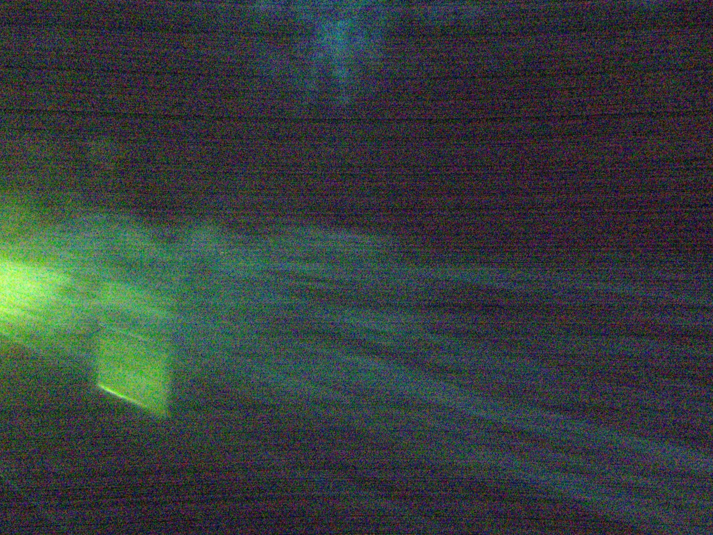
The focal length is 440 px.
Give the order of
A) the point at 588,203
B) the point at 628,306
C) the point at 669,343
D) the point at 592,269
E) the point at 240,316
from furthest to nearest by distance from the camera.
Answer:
the point at 588,203, the point at 240,316, the point at 592,269, the point at 628,306, the point at 669,343

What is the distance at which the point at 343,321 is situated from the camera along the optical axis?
189 inches

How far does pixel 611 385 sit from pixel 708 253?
216 centimetres

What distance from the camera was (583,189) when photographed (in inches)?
238

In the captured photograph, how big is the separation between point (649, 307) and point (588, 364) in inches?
38.2

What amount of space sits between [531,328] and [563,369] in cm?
58

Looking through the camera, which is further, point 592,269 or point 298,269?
point 298,269

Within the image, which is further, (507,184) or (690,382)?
(507,184)

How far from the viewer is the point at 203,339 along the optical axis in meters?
5.05

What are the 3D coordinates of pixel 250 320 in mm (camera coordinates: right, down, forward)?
(-1242, 595, 5208)

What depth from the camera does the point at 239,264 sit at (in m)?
6.72

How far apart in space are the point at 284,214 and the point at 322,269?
206 centimetres

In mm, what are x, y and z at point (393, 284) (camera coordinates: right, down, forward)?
(442, 192, 5259)

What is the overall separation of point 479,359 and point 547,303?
101cm

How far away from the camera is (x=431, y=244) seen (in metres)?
5.98

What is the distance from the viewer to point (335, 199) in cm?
767

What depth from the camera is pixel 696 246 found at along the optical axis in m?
4.58

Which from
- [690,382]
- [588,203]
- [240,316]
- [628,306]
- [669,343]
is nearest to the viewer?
[690,382]

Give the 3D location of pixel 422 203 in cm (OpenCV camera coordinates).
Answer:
(103, -95, 683)

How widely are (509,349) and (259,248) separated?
14.2 ft

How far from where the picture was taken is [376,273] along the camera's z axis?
5.52 meters

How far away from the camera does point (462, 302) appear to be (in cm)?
475

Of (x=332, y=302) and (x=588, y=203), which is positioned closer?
(x=332, y=302)
